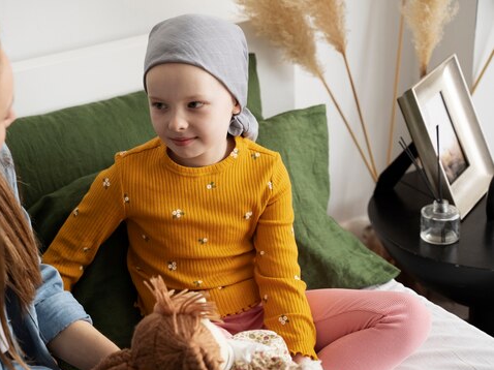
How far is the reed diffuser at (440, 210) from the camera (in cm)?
194.8
